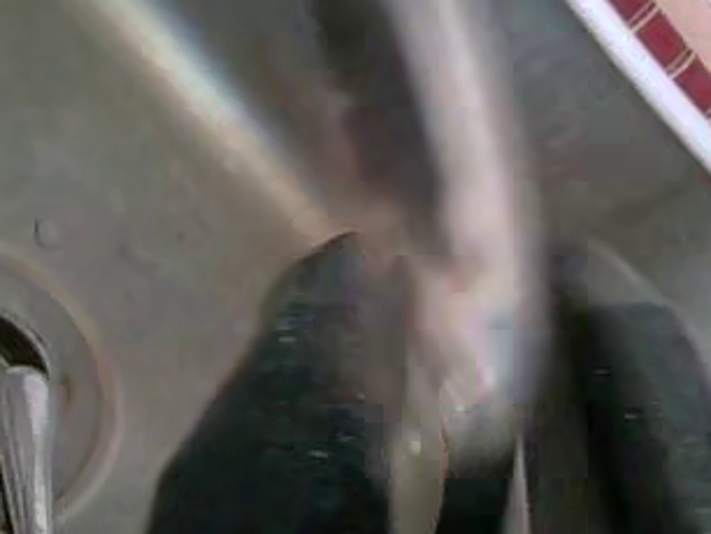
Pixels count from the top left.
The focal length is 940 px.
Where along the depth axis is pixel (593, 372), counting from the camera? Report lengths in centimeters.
6.9 cm.
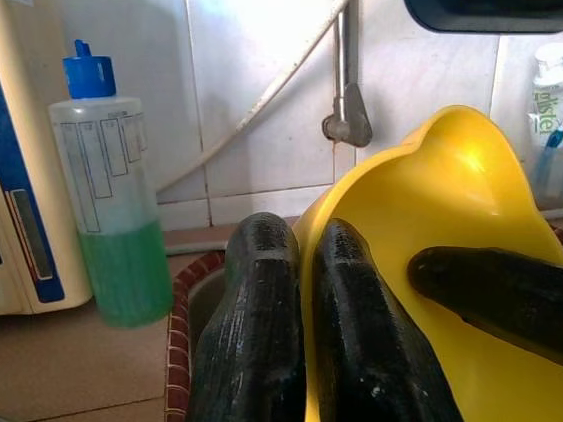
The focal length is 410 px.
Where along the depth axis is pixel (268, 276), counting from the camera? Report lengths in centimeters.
7.0 cm.
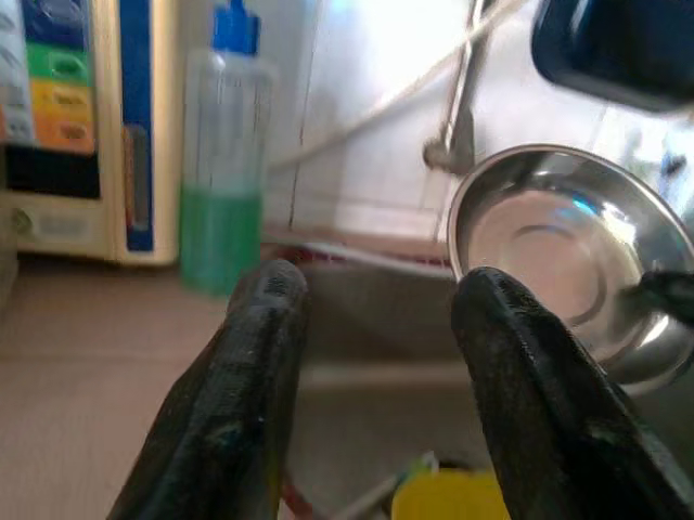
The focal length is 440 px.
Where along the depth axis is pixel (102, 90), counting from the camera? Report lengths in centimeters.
26.9 cm.
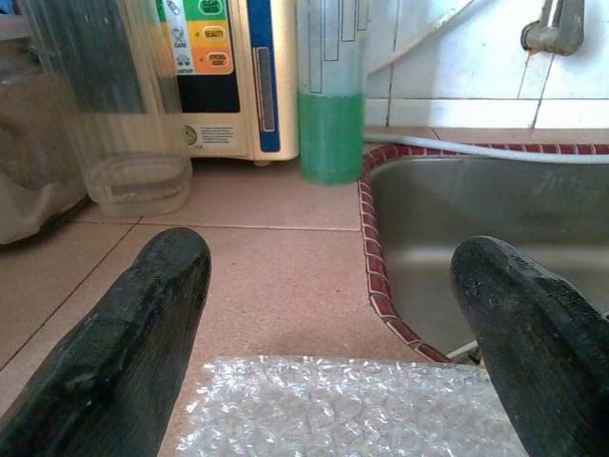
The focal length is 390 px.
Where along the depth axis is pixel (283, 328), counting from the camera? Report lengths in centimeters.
21.0 cm.
